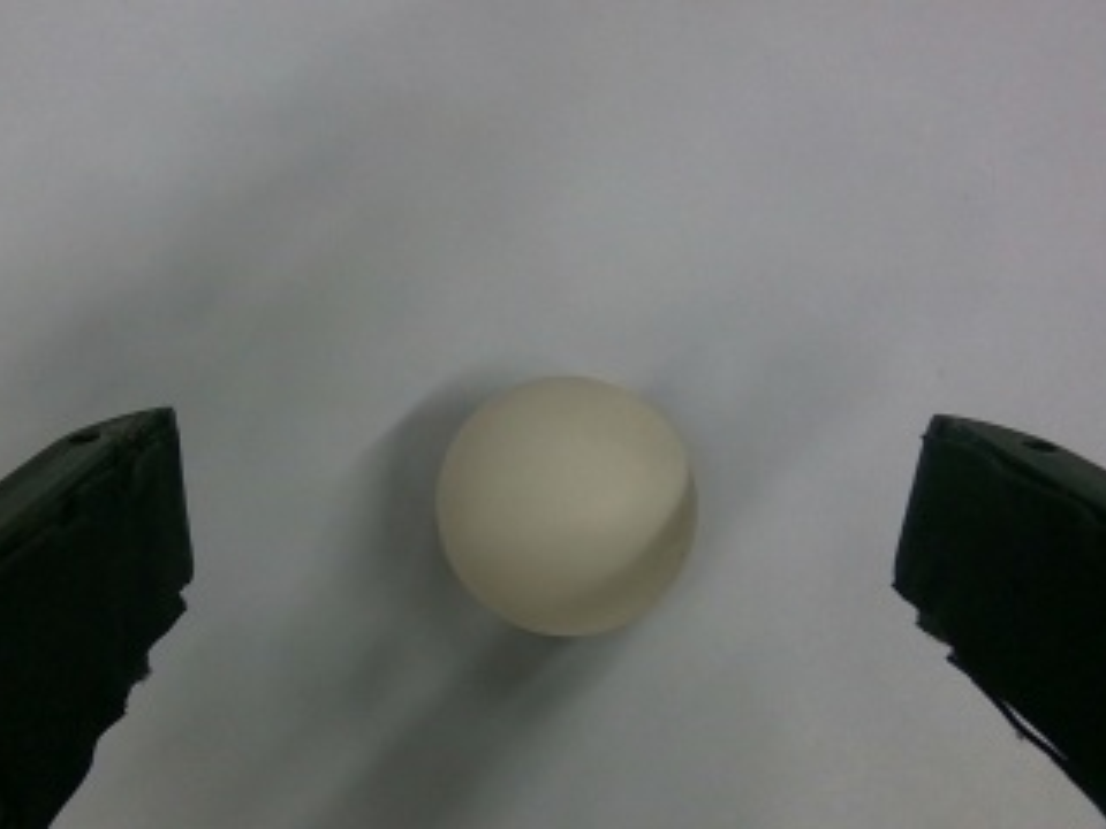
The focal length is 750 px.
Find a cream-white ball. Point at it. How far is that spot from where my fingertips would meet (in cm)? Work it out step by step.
Where the fingertips would meet: pixel (537, 464), depth ≈ 11.4 cm
Cream-white ball: pixel (568, 492), depth ≈ 10.2 cm
Ahead = object depth − fingertip depth = 10.2 − 11.4 = -1.2 cm
Right of the fingertips ≈ 0.3 cm
Down from the fingertips ≈ 0.3 cm
Total distance = √(ahead² + right² + down²) = √((-1.2)² + 0.3² + 0.3²) = 1.3 cm
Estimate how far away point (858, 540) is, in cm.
13.9
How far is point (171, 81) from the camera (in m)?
0.14
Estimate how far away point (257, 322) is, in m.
0.14
